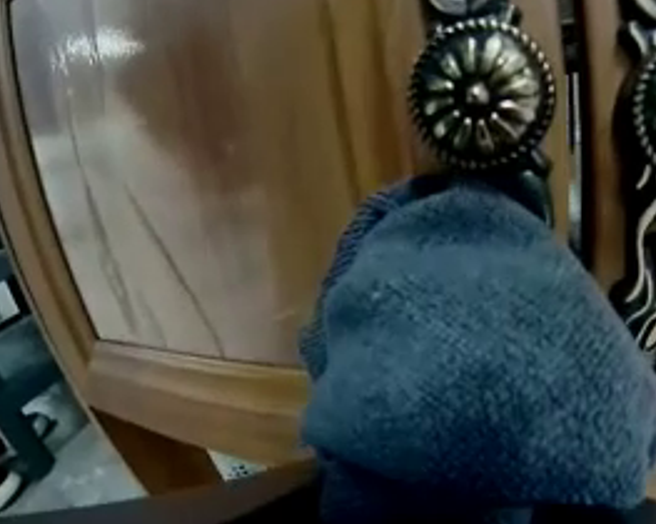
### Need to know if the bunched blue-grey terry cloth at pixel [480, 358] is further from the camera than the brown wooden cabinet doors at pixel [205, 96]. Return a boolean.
false

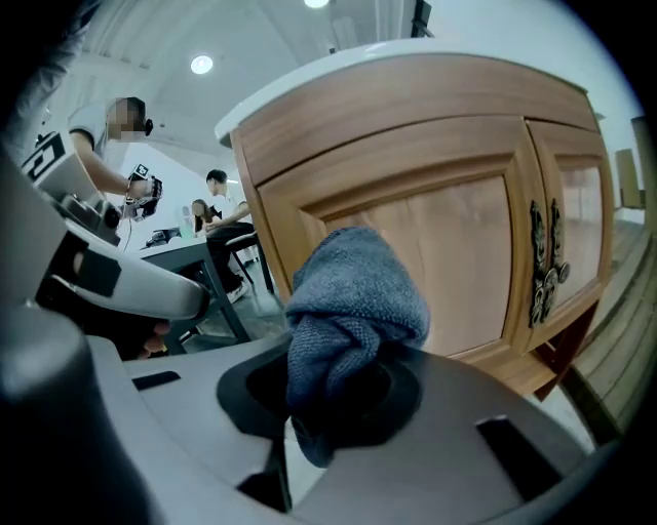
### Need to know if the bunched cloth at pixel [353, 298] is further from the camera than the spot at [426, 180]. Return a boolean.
false

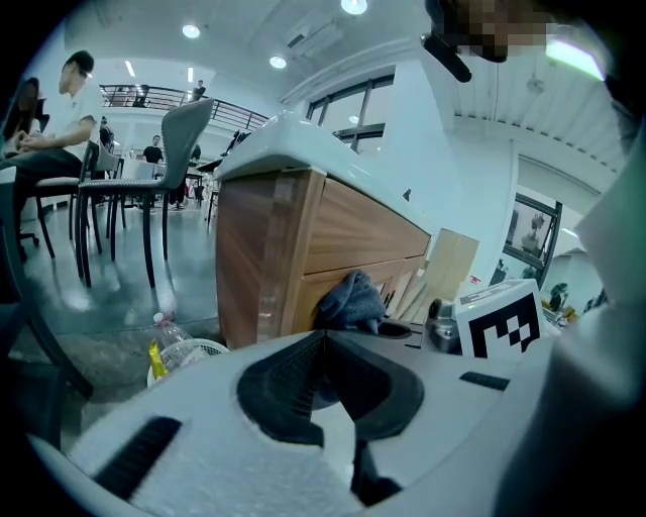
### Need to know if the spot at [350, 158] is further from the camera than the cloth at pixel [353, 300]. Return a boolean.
false

